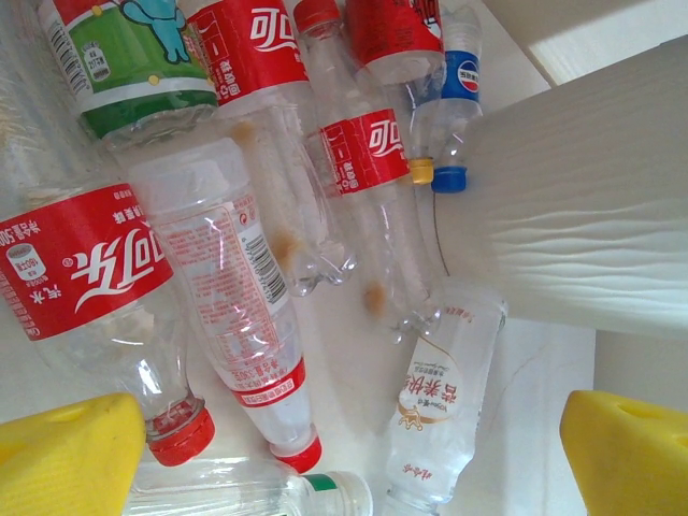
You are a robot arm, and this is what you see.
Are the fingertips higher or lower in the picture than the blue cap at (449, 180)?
Lower.
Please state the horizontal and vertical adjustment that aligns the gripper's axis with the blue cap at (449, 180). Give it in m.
Right by 0.087 m and down by 0.025 m.
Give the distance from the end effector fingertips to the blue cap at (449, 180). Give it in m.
About 0.301 m.
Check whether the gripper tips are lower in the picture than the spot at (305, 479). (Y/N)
N.
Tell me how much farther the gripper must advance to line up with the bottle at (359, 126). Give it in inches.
About 8.3 in.
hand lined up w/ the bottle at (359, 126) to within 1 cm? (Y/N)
N.
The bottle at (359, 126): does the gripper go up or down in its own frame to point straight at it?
Up.
